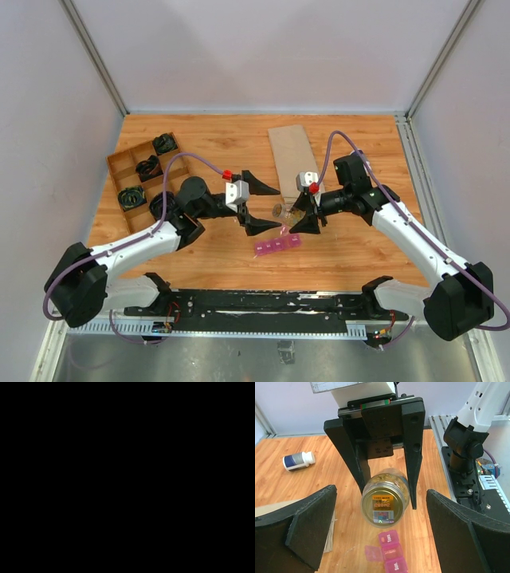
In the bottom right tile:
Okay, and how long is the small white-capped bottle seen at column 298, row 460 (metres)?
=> 0.094 metres
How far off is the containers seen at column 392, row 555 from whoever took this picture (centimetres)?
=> 33.7 centimetres
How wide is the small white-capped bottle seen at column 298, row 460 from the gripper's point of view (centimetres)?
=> 4.7 centimetres
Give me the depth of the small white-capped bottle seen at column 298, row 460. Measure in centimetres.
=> 53.3 centimetres
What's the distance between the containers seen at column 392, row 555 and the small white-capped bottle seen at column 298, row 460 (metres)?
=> 0.396 metres
